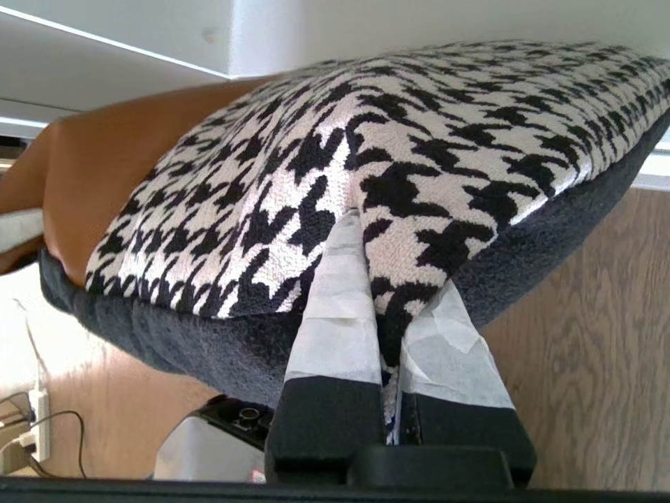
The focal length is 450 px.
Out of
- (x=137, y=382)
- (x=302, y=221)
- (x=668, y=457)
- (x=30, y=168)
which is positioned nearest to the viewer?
(x=302, y=221)

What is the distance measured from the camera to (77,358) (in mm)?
1164

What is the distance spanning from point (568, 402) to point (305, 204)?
52.1 centimetres

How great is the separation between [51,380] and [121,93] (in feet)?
3.366

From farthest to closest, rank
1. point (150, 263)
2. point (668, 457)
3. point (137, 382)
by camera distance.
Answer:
point (137, 382) → point (668, 457) → point (150, 263)

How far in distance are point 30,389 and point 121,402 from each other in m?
0.471

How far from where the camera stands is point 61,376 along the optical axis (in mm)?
1218

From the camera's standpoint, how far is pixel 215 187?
19.8 centimetres

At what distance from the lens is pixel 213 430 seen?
0.511m

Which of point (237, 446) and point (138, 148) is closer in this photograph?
point (138, 148)

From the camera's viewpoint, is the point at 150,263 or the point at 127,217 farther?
the point at 127,217

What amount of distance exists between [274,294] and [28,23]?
1.735 feet

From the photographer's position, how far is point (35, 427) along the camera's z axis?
48.53 inches

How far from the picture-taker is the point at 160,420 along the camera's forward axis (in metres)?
0.978

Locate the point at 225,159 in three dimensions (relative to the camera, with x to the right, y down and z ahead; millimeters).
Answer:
(-51, -43, 208)

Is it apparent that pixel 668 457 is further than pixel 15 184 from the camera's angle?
Yes

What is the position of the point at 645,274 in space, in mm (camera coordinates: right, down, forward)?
(333, 25, 477)

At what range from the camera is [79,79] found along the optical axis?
0.535 m

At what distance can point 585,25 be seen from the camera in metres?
0.325

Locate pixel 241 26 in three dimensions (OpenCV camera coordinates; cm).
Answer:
(-14.0, -33.3, 65.9)

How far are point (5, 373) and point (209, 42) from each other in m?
1.355

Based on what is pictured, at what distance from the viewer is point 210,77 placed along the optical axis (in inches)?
26.28

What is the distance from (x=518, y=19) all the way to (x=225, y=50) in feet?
1.537
